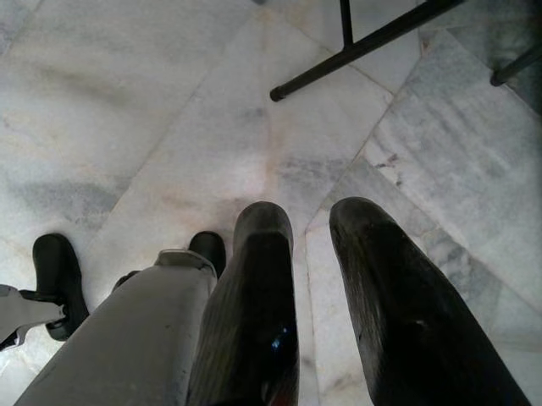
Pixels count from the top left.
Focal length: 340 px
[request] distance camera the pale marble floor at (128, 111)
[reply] Looks like 63.7 cm.
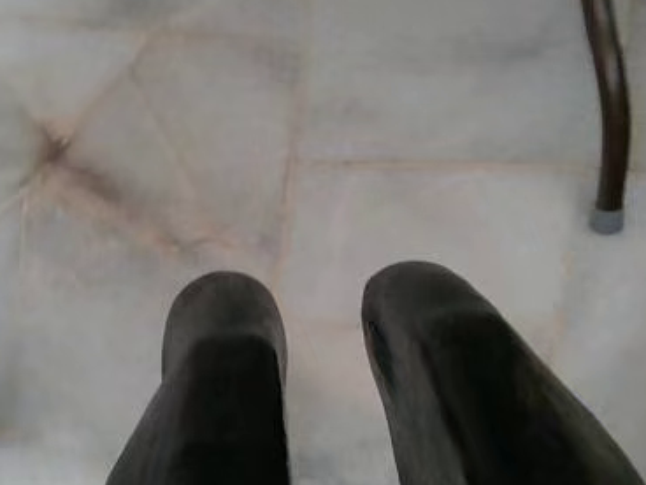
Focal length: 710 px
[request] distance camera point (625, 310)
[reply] Looks like 67.9 cm.
